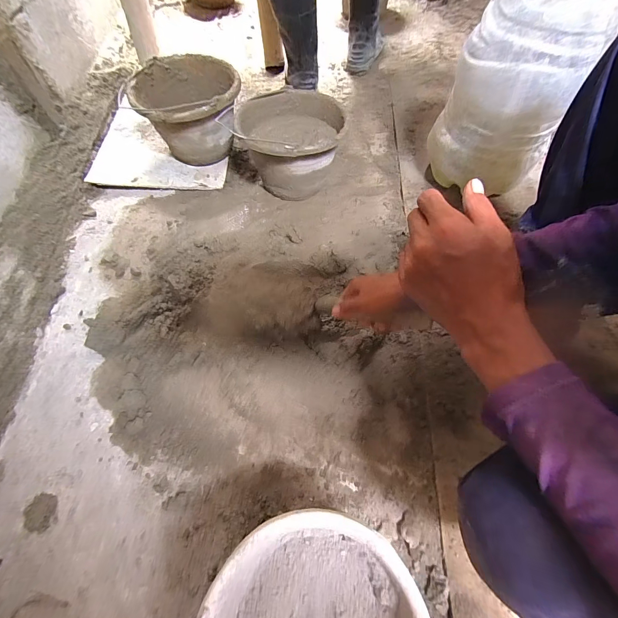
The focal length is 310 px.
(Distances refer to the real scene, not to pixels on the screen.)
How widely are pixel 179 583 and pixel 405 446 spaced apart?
1.286 feet

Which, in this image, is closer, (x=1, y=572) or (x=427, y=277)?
(x=427, y=277)

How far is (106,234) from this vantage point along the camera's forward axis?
0.719 meters

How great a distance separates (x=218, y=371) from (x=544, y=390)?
0.495 metres

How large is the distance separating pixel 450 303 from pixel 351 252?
0.447 metres

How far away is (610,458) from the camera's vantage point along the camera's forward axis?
0.201 meters

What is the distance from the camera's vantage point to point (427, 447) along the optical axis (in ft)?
1.692

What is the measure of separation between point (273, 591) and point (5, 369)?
0.592 metres

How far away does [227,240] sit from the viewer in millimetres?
658

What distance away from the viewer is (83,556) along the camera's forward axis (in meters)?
0.459

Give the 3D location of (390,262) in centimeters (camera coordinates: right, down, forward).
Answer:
(18.1, -10.2, 68.9)

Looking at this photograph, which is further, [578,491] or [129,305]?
[129,305]

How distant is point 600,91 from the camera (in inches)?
14.20

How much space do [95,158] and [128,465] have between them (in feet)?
2.423

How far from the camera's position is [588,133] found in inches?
15.21

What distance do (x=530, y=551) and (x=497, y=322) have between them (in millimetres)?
172

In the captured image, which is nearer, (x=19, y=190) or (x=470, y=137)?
(x=470, y=137)

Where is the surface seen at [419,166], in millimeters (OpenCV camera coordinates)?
(280, -363, 791)

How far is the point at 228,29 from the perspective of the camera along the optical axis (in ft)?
3.688

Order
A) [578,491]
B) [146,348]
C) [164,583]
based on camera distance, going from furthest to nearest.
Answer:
[146,348] → [164,583] → [578,491]

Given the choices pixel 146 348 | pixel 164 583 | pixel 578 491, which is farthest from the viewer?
pixel 146 348

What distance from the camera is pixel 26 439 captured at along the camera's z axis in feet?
1.750

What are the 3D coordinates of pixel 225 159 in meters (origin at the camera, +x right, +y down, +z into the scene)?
(-0.215, -0.386, 0.806)
